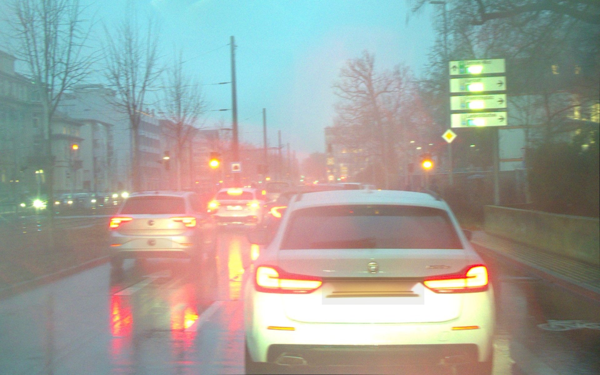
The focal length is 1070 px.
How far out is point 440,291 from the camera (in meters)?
7.11

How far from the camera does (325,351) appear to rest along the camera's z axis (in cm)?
706

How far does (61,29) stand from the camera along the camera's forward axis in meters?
23.5

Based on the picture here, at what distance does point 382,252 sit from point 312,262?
1.56 ft

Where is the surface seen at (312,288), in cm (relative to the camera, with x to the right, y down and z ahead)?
(10, 70, 718)

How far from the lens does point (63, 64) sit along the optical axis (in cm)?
2291

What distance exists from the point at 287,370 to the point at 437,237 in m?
1.33

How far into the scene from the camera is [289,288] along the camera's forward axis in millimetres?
7178

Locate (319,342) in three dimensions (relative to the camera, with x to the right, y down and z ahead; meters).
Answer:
(0.15, 1.05, 7.10)

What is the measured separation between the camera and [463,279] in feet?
23.3

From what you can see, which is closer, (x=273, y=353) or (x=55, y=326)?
(x=273, y=353)

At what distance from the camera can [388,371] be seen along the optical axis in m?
7.07

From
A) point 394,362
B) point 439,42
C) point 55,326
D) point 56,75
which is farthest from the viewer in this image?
point 439,42

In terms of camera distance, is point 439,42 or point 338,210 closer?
point 338,210

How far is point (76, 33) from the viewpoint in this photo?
77.6 feet

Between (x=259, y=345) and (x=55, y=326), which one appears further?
(x=55, y=326)

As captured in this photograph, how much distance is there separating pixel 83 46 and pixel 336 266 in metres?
16.4

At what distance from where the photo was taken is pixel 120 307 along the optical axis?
19201 millimetres

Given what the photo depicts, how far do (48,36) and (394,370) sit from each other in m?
17.1

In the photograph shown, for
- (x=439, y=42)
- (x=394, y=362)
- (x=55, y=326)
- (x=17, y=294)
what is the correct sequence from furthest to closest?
(x=439, y=42)
(x=17, y=294)
(x=55, y=326)
(x=394, y=362)

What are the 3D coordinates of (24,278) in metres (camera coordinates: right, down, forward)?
(-4.22, 1.45, 16.53)

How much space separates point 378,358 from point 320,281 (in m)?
0.63

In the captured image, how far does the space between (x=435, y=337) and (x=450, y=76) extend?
28.1 m
